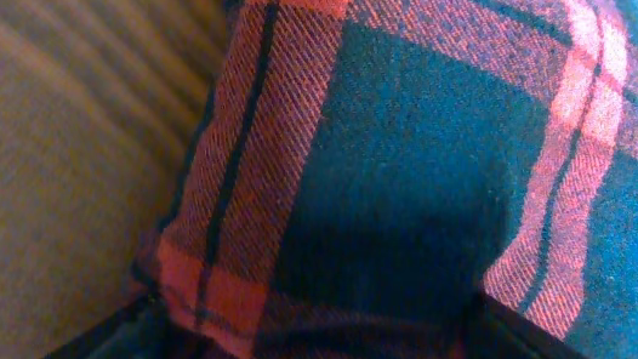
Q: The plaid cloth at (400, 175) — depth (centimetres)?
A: The camera is 7.9 centimetres from the plaid cloth at (400, 175).
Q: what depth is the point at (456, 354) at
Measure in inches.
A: Roughly 3.4 inches.
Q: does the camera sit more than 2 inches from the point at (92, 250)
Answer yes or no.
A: yes
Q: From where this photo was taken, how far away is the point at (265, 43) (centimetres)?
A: That's 7.3 centimetres.
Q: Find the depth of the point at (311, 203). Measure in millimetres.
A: Maybe 76 millimetres.
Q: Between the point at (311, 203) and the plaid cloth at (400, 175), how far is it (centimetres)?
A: That's roughly 1.9 centimetres.
